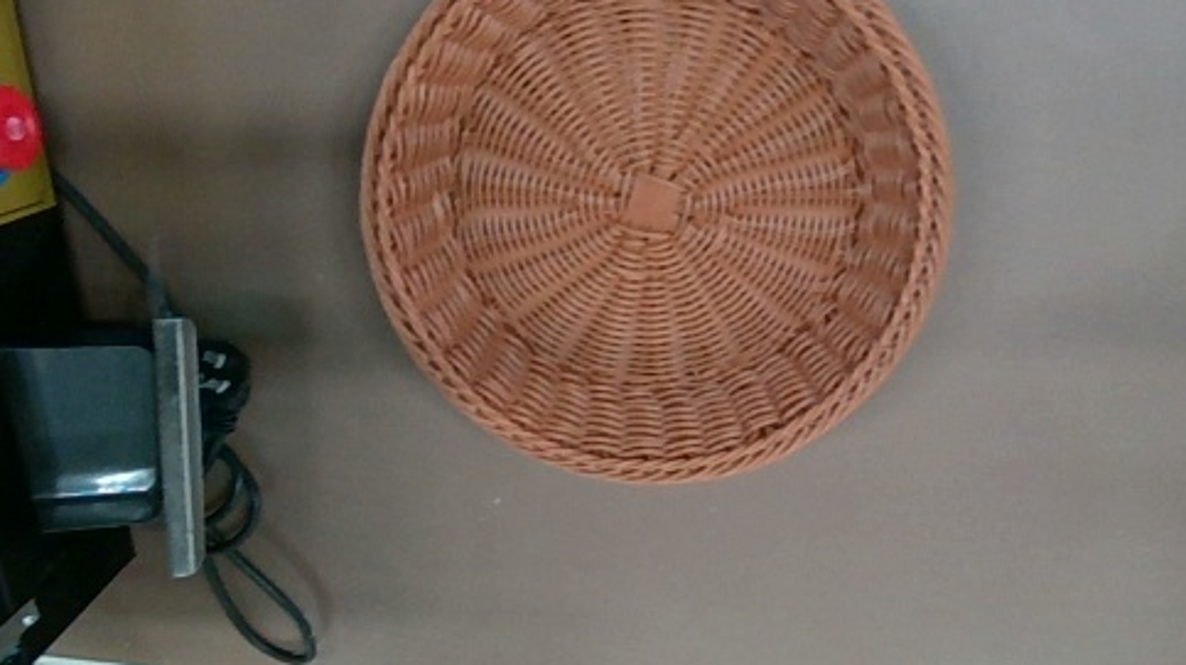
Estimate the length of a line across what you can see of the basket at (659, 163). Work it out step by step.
True size ≈ 28.9 cm
Opposite edges: (364, 191), (949, 191)
Apparent size = 949 - 364 = 585 px
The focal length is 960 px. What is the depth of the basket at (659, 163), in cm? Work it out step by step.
Depth = focal length * true size / apparent size = 960 * 28.9 / 585 = 47.4 cm
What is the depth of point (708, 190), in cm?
51.3
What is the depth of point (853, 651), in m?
0.624
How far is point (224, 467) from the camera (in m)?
0.594
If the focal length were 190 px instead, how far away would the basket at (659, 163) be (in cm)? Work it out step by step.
Depth = focal length * true size / apparent size = 190 * 28.9 / 585 = 9.4 cm
